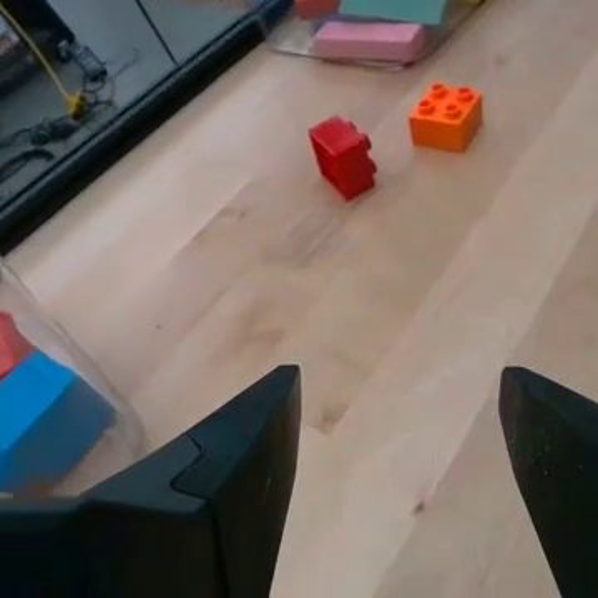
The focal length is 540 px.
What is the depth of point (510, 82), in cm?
33.5
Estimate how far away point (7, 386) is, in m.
0.220
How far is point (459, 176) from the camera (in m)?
0.293
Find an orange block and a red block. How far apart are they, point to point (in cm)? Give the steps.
Orange block: pixel (447, 115), depth ≈ 29.3 cm
Red block: pixel (344, 156), depth ≈ 28.1 cm
Gap across the image ≈ 6.2 cm
Depth gap = 29.3 − 28.1 = 1.2 cm
Straight-line distance = √(gap across the image² + depth gap²) = √(6.2² + 1.2²) = 6.3 cm
